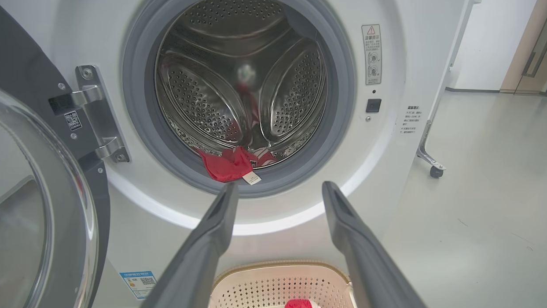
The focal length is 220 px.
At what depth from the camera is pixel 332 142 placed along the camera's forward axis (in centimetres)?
34.5

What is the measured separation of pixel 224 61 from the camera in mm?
552

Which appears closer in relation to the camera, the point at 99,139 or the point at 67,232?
the point at 67,232

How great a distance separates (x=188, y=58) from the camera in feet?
1.791

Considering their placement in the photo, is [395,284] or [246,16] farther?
[246,16]

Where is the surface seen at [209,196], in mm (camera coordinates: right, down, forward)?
(-110, 76, 373)

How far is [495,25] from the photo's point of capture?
7.080ft

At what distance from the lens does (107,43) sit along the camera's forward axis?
247 millimetres

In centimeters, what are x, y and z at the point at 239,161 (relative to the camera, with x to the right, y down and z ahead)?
(-7.0, 1.7, 44.2)

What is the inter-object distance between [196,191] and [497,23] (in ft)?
11.476

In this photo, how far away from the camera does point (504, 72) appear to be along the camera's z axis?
2410 mm

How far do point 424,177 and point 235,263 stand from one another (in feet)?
3.071

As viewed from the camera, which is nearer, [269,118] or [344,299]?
[344,299]

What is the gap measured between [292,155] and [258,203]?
0.109 meters

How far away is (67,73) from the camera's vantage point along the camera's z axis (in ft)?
0.815

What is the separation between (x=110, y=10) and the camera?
23.1 cm

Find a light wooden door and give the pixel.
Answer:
[529,48]

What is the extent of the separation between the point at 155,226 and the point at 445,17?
0.526 metres
